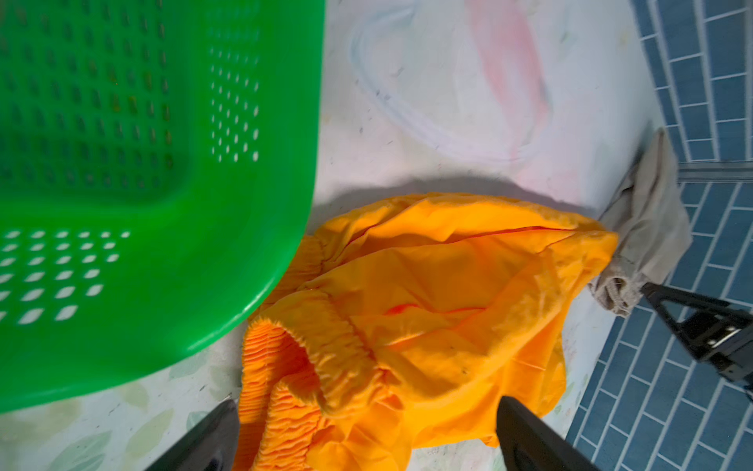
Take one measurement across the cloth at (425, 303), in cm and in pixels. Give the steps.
Physical size ≈ 26.5 cm
Endpoints: (424, 446), (426, 195)
Apparent size = √((426 − 424)² + (446 − 195)²) = 251 px
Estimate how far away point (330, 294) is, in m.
0.172
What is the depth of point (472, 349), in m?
0.183
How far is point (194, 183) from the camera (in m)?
0.149
